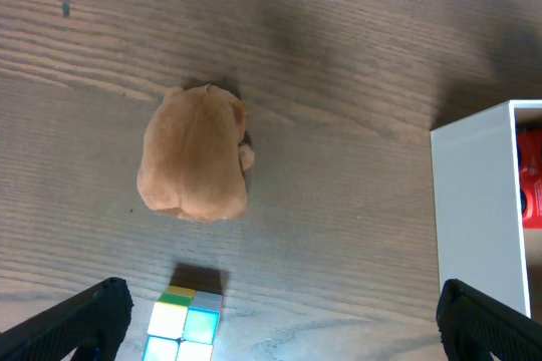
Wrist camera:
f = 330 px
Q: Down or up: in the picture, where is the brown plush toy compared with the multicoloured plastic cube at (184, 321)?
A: up
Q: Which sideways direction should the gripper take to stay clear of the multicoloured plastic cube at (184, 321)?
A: right
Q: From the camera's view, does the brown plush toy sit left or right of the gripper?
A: left
